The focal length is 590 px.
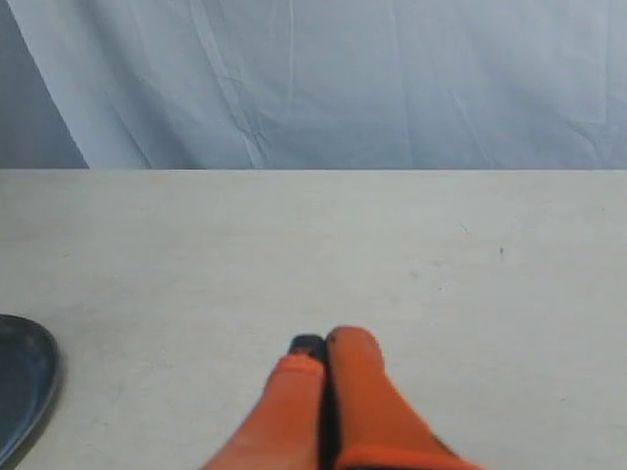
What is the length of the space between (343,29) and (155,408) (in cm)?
55.2

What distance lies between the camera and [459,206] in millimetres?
607

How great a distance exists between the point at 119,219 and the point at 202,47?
0.299 meters

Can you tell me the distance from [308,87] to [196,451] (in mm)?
577

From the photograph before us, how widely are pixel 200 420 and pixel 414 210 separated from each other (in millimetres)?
315

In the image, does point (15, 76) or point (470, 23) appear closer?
point (470, 23)

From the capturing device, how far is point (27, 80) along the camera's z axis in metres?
0.996

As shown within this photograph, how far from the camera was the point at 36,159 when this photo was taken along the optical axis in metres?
1.081

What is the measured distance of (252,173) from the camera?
78.4 cm

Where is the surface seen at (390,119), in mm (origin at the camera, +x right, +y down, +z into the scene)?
(107, -161, 824)

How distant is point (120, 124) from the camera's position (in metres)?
1.007

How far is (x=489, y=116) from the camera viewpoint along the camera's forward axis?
777mm

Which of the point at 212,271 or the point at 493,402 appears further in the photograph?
the point at 212,271

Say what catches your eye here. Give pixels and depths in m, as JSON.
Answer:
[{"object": "plate", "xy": [10, 377], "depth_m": 0.476}]

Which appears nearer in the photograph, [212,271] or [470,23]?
[212,271]

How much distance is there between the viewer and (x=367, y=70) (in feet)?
2.625

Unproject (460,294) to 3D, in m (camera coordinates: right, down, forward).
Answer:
(0.117, 0.048, 0.477)

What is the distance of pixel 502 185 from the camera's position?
630 millimetres
